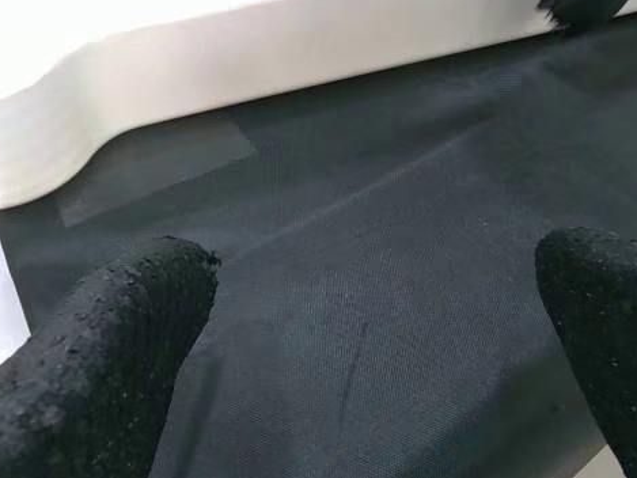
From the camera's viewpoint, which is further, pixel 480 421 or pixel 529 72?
pixel 529 72

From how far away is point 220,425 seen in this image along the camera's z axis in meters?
0.117

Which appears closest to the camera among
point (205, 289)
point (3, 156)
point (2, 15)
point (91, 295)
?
point (91, 295)

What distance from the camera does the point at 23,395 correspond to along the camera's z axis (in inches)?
2.21

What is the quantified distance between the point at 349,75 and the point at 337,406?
0.357 feet

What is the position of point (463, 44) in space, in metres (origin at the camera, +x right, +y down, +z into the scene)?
(0.053, -0.071, 0.194)

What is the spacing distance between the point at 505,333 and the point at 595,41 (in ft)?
0.451

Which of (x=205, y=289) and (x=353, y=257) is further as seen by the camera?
(x=353, y=257)

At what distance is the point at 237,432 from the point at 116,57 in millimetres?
99

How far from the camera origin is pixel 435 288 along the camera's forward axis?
13.9cm

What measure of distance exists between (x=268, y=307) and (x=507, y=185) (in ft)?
0.261

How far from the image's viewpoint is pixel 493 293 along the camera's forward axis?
14.0cm

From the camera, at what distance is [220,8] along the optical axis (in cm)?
14.4

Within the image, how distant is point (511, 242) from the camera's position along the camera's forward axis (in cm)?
14.9

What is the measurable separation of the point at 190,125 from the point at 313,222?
0.163 ft

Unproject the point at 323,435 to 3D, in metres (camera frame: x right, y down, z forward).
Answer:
(0.001, 0.041, 0.117)

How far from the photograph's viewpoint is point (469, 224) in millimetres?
151

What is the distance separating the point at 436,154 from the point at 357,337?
0.067 metres

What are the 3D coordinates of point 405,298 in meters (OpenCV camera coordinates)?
(0.022, 0.015, 0.137)

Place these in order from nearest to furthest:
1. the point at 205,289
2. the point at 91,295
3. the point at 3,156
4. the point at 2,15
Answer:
the point at 91,295 → the point at 205,289 → the point at 3,156 → the point at 2,15

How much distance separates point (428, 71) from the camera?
0.187 meters

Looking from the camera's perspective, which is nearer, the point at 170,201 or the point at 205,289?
the point at 205,289

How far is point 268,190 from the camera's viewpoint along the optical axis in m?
0.154
